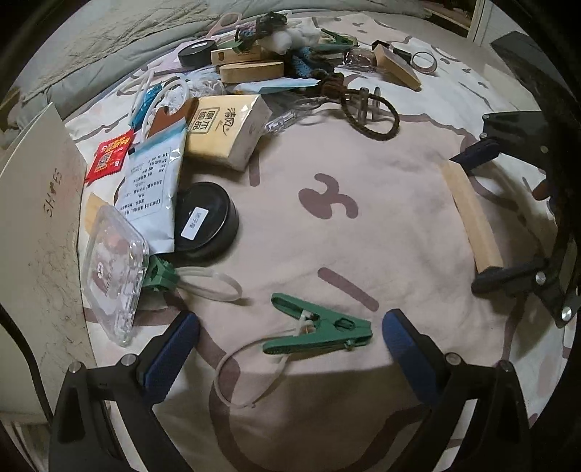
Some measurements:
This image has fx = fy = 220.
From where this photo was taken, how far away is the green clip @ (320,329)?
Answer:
about 9.8 cm
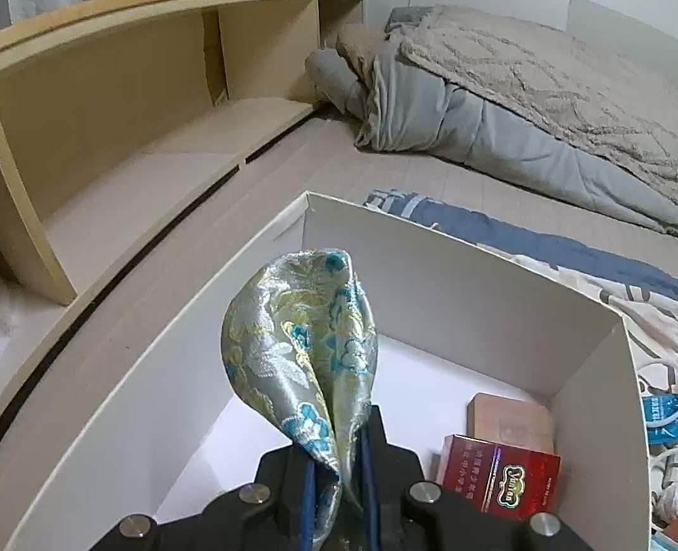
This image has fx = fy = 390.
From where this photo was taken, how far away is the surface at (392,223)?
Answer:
about 27.4 cm
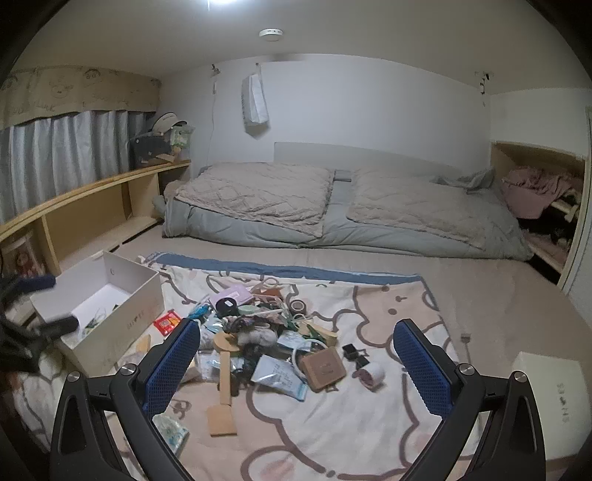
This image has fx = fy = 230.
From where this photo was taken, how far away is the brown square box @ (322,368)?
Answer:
about 36.0 cm
